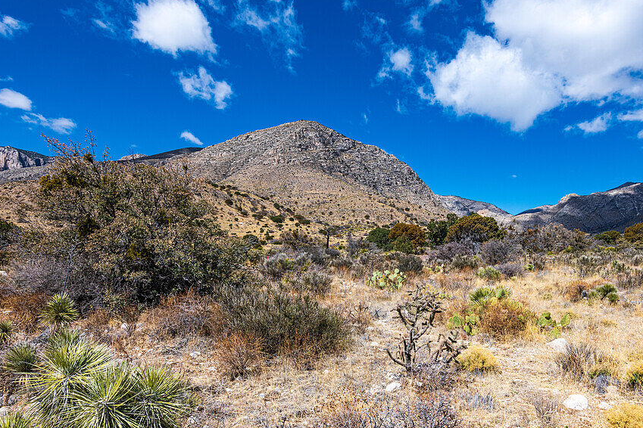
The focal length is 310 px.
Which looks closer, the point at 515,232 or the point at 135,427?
the point at 135,427

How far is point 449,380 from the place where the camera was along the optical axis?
13.9 feet

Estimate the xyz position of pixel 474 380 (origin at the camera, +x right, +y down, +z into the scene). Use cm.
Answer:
(217, 240, 453)

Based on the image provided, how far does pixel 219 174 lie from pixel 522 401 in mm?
77790

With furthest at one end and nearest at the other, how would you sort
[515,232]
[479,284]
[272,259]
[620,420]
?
[515,232] → [272,259] → [479,284] → [620,420]

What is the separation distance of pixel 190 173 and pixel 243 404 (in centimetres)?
870

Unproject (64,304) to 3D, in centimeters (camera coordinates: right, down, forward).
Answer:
(-552, 195, 640)

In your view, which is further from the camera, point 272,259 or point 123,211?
point 272,259

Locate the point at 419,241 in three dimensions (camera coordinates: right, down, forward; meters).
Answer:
(7.78, 2.31, 25.54)

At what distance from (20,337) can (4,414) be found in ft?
10.2

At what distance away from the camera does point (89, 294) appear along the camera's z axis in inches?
297

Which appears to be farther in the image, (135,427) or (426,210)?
(426,210)

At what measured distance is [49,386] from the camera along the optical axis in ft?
9.07

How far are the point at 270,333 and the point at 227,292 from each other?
2158 millimetres

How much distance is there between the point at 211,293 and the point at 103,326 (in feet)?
8.03

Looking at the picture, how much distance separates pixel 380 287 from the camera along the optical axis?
1045cm

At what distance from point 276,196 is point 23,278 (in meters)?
56.4

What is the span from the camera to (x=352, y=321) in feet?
22.5

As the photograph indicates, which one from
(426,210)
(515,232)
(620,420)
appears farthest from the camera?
(426,210)

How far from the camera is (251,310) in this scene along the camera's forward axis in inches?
230

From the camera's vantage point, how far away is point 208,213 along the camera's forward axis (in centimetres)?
1005

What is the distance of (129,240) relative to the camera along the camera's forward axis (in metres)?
7.98

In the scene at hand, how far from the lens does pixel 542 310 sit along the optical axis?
7.65 meters
